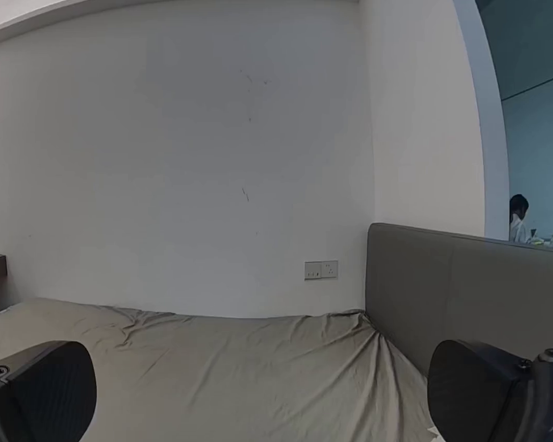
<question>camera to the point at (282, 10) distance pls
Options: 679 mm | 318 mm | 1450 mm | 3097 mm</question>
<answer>1450 mm</answer>
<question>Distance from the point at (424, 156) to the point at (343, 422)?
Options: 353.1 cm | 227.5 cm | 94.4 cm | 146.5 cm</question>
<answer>94.4 cm</answer>
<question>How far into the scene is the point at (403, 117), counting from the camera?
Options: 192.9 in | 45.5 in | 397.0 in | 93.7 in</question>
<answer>45.5 in</answer>
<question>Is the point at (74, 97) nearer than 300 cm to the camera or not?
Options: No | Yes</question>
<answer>Yes</answer>
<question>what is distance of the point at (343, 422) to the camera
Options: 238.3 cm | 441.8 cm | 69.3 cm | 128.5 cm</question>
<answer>69.3 cm</answer>
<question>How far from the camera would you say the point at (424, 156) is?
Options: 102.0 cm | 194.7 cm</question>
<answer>102.0 cm</answer>
